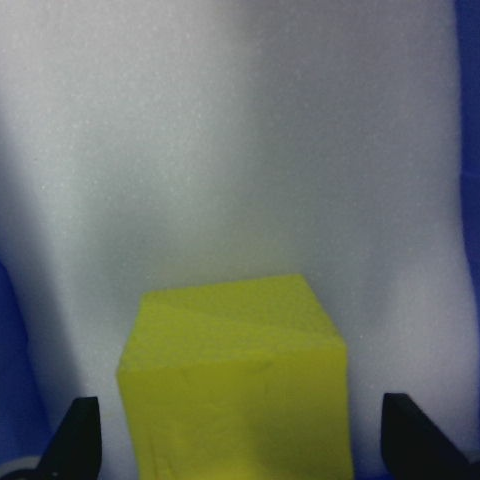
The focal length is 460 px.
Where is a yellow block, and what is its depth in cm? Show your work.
Position in the image: (231, 374)
Edge pixels: (120, 387), (345, 376)
Span in the image = √((345 − 120)² + (387 − 376)²) = 225 px
Actual span ≈ 5.7 cm
Depth = focal length × actual span / span in the image = 460 × 5.7 / 225 = 11.7 cm
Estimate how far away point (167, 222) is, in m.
0.17
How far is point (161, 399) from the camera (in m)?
0.12
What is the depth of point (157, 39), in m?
0.15
